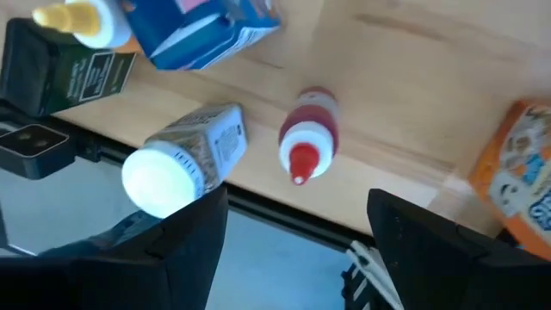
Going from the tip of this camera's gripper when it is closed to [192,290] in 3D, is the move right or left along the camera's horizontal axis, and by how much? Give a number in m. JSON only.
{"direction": "left", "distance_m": 0.032}

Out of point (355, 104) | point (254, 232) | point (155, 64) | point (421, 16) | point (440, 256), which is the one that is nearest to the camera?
point (440, 256)

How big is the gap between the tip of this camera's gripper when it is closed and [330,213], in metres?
0.170

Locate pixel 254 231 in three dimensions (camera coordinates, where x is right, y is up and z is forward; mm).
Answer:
(-24, -96, 344)

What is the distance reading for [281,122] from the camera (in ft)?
0.789

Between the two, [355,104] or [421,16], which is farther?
[355,104]

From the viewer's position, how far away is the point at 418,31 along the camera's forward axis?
0.629 feet

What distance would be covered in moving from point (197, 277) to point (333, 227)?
219 millimetres

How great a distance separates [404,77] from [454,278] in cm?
17.5

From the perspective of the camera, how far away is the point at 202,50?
11.0 cm

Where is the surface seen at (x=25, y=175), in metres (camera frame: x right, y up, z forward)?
(-0.222, -0.020, 0.248)

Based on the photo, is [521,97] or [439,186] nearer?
[521,97]

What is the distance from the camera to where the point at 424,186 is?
0.779ft

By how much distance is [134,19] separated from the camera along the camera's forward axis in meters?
0.101

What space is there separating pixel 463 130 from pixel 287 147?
6.08 inches

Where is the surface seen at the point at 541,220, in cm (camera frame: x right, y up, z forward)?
(15.0, -3.8, 15.5)

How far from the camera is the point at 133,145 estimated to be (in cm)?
28.3

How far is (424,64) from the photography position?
7.84 inches

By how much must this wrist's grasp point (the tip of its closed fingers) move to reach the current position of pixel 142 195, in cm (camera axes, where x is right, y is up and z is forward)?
(-8.6, -0.5, 5.0)

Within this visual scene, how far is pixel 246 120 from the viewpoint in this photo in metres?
0.246

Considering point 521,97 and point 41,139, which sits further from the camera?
point 41,139

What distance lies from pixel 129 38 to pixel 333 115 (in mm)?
125

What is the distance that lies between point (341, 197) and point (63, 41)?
238mm

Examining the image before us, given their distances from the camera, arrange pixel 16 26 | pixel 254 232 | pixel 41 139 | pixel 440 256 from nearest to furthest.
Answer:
pixel 440 256 < pixel 16 26 < pixel 41 139 < pixel 254 232

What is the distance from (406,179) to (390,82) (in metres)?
0.085

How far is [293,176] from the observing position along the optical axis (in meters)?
0.130

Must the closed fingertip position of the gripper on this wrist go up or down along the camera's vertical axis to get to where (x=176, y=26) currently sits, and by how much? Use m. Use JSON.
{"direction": "up", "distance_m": 0.063}
